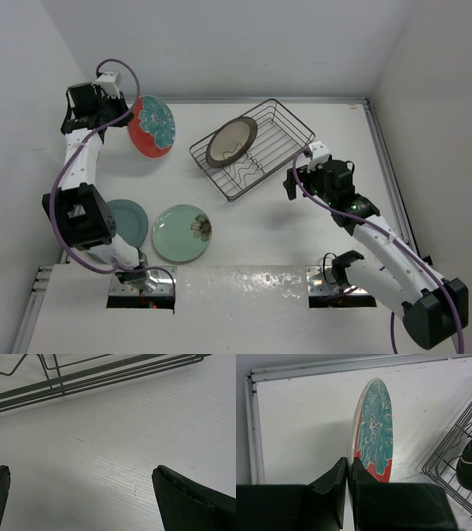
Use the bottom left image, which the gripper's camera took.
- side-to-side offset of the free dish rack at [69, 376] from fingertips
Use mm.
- Estimate: 11 mm to the left.
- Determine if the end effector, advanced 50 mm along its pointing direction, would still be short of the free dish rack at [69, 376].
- yes
